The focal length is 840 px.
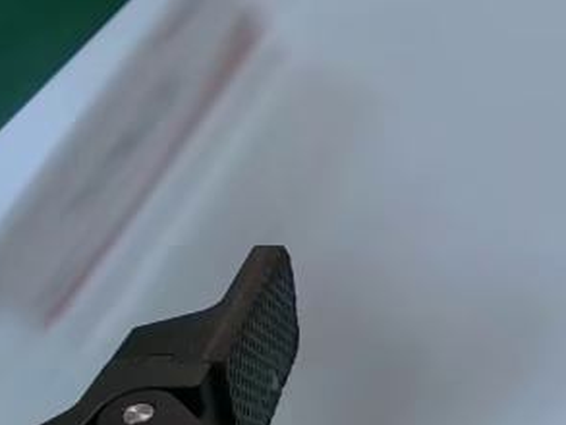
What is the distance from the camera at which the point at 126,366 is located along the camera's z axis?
0.128m

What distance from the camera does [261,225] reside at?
0.310 m

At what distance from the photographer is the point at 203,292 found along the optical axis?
0.311 metres

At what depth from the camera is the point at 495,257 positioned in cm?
26.9

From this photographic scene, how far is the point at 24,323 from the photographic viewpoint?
33.7 cm

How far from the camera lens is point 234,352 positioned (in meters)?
0.129

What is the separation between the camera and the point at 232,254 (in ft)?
1.021
